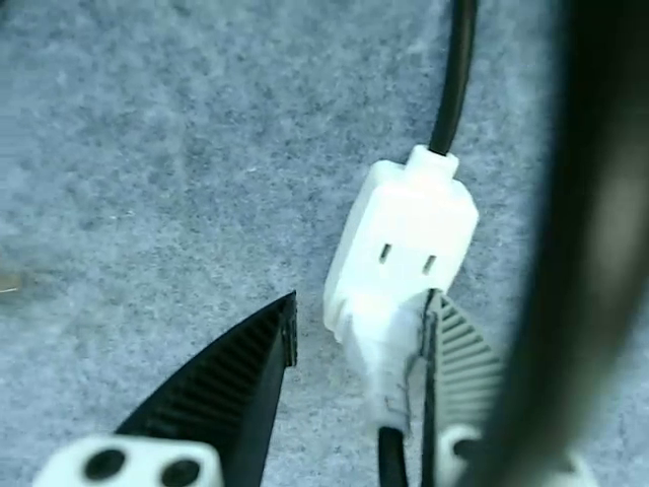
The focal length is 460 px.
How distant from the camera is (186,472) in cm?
7.2

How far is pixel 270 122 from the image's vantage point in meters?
0.113

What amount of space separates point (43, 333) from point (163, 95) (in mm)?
105

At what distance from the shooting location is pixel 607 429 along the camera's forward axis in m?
0.174

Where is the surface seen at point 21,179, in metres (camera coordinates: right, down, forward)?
(-0.083, -0.018, 0.127)

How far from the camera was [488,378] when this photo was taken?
9.4 cm

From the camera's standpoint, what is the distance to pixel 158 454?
0.072 metres

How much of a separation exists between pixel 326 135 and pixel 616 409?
14.8 cm

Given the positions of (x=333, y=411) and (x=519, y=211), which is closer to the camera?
(x=519, y=211)

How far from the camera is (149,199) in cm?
12.8

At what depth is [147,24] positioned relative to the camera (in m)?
0.101

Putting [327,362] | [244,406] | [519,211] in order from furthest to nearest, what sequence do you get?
1. [327,362]
2. [519,211]
3. [244,406]

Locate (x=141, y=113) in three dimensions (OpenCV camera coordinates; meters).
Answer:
(-0.045, -0.032, 0.114)

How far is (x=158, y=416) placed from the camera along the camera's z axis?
8.4 cm

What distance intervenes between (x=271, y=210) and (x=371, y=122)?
0.037 meters

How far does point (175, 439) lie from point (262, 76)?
0.078m

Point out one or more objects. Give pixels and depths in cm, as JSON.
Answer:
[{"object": "mid-table outlet socket", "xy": [406, 237], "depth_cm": 12.3}]

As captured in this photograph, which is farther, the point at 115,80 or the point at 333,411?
the point at 333,411
